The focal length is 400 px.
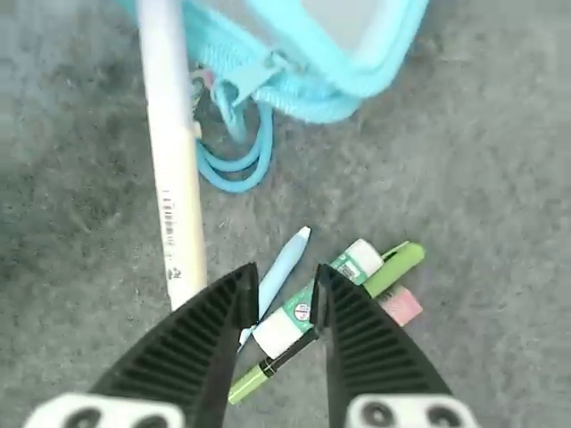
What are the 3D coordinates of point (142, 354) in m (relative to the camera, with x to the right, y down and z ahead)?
(-0.033, 0.031, 0.088)

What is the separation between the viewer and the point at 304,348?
0.778 feet

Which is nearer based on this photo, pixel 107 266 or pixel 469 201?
pixel 107 266

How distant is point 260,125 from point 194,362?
0.153 m

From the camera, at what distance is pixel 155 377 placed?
0.273 ft

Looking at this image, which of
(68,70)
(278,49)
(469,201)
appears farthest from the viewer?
(469,201)

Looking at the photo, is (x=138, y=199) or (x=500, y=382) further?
(x=500, y=382)

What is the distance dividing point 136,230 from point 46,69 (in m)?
0.091

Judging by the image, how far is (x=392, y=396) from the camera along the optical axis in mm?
80

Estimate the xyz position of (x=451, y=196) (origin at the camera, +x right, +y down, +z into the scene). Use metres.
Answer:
(0.095, -0.011, 0.242)

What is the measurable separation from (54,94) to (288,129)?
0.392 ft

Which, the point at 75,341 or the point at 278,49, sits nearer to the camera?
the point at 278,49

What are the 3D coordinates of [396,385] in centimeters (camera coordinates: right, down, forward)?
(2.1, 3.6, 8.4)

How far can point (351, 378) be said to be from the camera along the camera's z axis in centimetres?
8.6

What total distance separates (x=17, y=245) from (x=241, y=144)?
0.127 meters

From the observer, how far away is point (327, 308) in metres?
0.114

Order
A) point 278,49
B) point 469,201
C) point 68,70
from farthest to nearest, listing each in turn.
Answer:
1. point 469,201
2. point 68,70
3. point 278,49

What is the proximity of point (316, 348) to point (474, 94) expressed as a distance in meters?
0.176

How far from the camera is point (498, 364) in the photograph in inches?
10.21

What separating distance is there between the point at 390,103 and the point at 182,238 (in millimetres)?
150

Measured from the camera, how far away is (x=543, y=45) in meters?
0.241

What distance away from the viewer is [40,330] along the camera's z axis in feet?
0.704

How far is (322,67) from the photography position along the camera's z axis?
11.2cm
